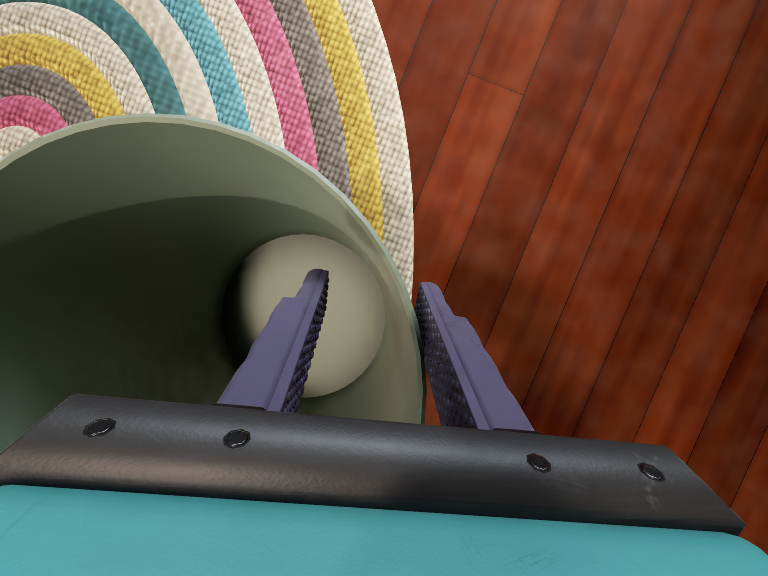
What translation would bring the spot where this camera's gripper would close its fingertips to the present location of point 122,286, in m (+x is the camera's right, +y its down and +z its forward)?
(-0.209, -0.005, 0.092)

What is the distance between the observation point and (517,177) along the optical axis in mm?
466

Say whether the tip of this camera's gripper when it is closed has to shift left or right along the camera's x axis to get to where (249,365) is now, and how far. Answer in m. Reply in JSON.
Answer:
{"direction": "left", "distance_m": 0.033}

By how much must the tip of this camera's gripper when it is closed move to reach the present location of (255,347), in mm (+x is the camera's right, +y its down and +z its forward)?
(-35, 15, -91)

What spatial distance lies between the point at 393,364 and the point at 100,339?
235mm

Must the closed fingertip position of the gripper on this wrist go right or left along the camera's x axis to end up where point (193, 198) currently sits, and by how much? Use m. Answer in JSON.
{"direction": "left", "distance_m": 0.138}

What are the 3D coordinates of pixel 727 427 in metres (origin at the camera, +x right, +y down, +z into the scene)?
(0.449, 0.182, 0.474)

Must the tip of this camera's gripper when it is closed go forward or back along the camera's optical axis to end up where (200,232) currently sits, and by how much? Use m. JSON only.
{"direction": "forward", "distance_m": 0.132}

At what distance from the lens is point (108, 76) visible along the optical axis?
1.530 ft

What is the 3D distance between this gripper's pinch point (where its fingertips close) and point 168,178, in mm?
155

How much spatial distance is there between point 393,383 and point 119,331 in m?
0.236

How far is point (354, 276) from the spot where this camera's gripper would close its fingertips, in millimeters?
260

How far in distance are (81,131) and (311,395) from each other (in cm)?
37.4

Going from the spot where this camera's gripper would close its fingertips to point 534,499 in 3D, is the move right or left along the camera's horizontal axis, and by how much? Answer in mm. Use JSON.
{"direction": "right", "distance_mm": 33}

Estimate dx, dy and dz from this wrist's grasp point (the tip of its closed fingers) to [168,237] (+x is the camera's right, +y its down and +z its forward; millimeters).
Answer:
(-178, -48, 103)

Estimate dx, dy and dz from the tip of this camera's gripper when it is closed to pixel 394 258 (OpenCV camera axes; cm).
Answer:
(2.0, -4.2, 26.0)

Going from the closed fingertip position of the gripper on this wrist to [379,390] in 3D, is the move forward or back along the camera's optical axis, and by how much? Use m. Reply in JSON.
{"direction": "forward", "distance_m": 0.125}

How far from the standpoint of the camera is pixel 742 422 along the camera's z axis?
18.65 inches

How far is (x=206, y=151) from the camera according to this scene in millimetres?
201

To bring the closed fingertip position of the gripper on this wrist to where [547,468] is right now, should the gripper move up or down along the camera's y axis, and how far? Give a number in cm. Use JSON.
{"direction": "down", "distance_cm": 3.1}
